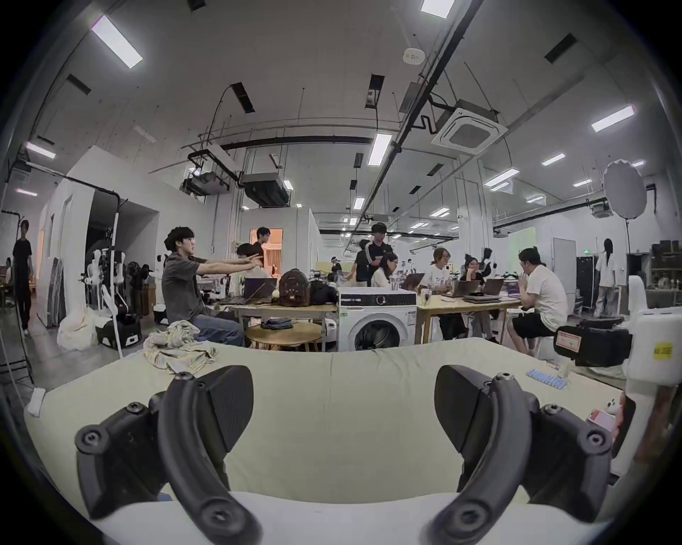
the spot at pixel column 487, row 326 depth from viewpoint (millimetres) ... 1949
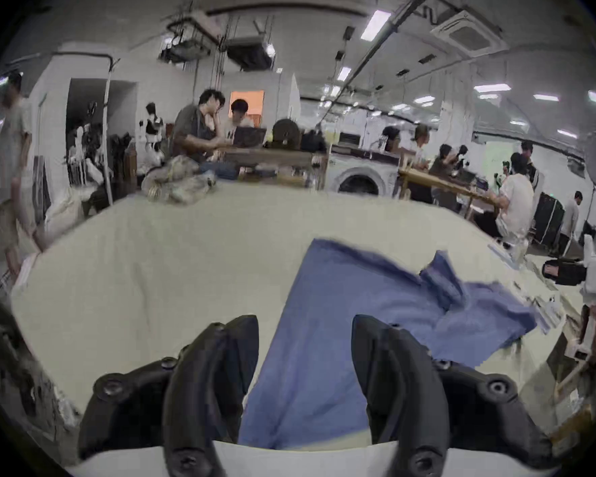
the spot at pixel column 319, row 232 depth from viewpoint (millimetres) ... 581
